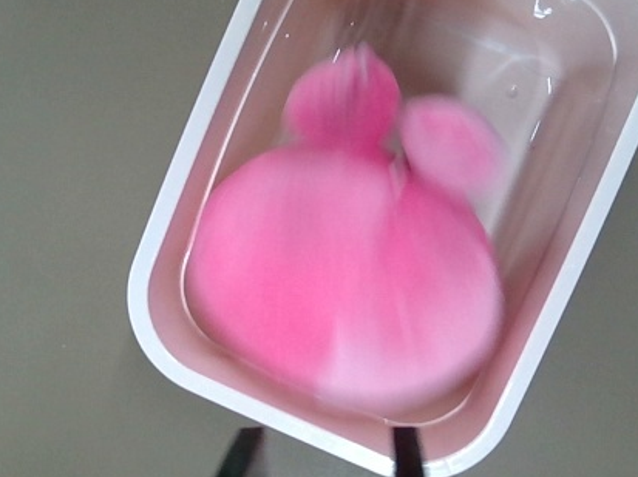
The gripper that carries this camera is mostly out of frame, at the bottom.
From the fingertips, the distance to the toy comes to 177 mm.
